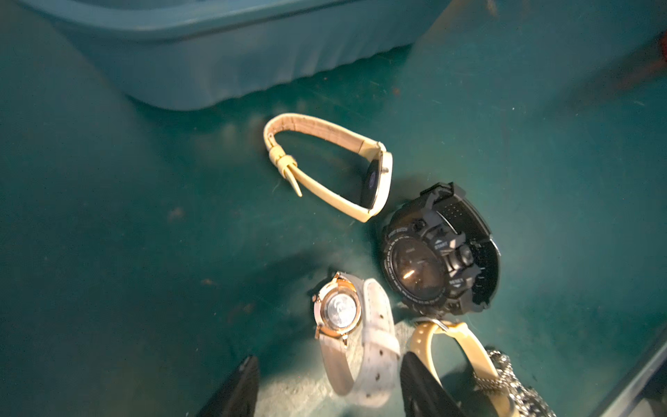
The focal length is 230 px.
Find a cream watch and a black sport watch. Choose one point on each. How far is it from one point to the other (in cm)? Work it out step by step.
Cream watch: at (324, 162), depth ~ 15.0 cm
Black sport watch: at (441, 253), depth ~ 11.7 cm
Difference across the image ~ 7.7 cm
Depth difference = 15.0 - 11.7 = 3.3 cm
Straight-line distance = sqrt(difference across the image**2 + depth difference**2) = sqrt(7.7**2 + 3.3**2) = 8.4 cm
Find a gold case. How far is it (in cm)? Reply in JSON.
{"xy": [340, 311], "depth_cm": 13.6}
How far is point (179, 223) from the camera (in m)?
0.126
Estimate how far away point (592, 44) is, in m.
0.236
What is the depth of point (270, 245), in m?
0.137
